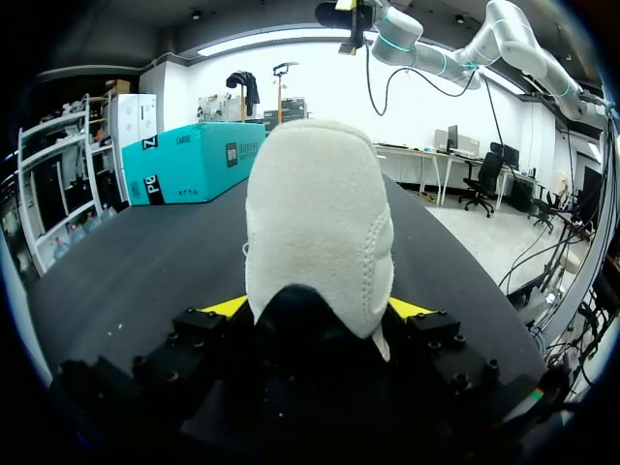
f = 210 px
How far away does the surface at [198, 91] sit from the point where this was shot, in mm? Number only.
2537
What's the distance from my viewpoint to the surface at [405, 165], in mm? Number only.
3016
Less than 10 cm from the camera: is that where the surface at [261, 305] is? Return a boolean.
True
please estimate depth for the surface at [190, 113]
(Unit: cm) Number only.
270.2
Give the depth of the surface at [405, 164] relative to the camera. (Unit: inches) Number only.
118.5
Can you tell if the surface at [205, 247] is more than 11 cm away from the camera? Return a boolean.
True
